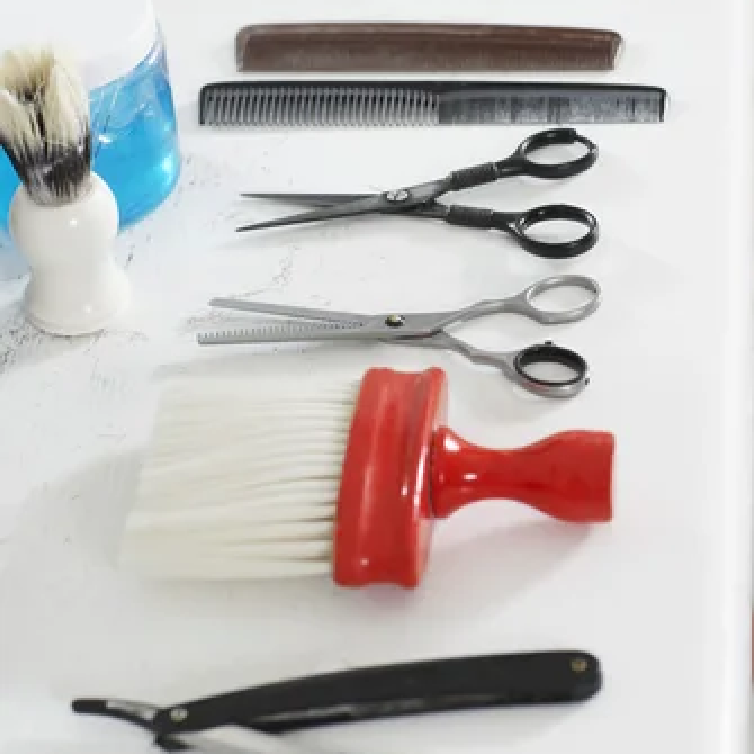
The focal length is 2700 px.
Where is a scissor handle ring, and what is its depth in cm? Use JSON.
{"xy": [557, 165], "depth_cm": 103.6}
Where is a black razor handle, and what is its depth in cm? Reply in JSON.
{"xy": [395, 692], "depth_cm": 85.6}
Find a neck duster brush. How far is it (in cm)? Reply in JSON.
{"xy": [331, 478], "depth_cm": 89.9}
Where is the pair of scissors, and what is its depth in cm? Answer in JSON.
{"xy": [433, 331], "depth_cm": 97.2}
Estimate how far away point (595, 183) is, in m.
1.03
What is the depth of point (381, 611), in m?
0.89
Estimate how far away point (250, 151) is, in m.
1.07
